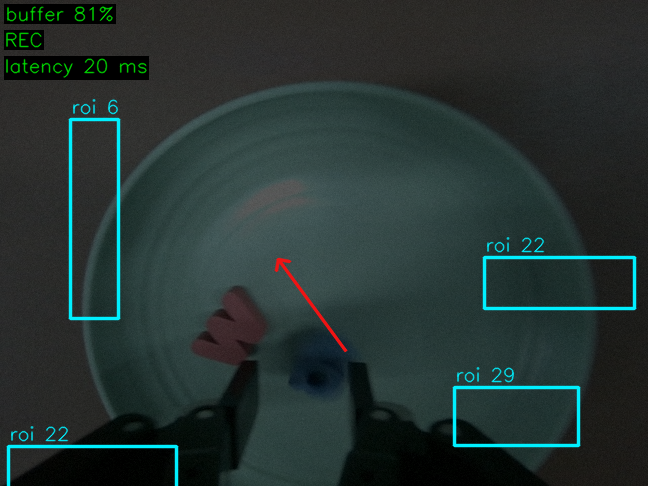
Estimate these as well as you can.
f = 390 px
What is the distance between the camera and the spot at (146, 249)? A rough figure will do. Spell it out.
sixteen centimetres
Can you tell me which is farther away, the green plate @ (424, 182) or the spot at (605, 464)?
the spot at (605, 464)
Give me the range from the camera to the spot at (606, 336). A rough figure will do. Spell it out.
eighteen centimetres
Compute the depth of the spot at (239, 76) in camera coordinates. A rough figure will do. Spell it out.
sixteen centimetres
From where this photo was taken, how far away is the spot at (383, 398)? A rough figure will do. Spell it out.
eighteen centimetres
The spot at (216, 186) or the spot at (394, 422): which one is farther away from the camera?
the spot at (216, 186)
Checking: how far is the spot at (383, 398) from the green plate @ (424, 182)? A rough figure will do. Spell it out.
ten centimetres
